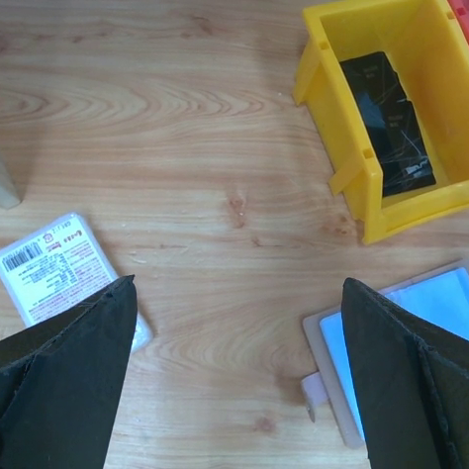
### would 40 cm of forward travel leave the gripper short of the yellow bin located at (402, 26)
(Y/N)
N

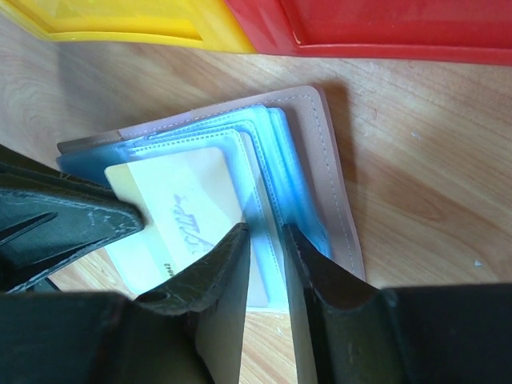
### would 4 cm of forward travel leave the gripper short of the yellow bin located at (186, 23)
(Y/N)
N

